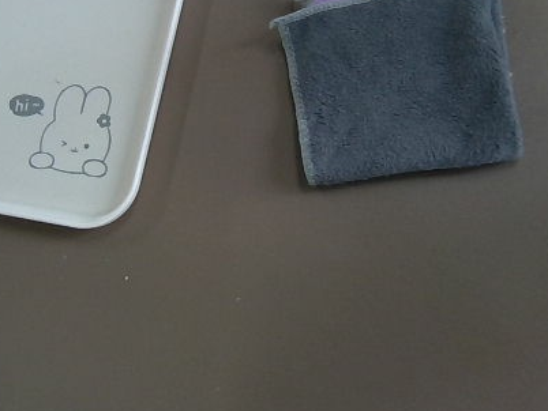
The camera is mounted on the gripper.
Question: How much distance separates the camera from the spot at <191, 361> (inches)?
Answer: 14.9 in.

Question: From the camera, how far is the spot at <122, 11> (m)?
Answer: 0.433 m.

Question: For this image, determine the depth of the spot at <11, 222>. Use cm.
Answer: 42.2 cm.

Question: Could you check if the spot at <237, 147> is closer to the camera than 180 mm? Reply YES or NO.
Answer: NO.

